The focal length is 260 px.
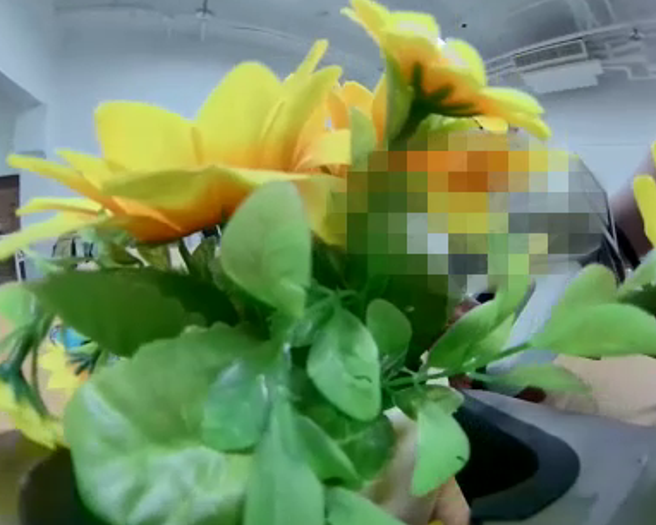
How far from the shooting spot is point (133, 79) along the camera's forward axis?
2077mm

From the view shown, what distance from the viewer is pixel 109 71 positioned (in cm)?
191.6

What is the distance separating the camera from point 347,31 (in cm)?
262.9

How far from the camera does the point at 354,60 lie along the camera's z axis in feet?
9.60

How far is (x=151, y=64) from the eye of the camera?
6.976 feet

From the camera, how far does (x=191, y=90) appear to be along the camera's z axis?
241.6 cm

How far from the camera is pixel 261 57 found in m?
2.66

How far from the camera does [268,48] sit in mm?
2662
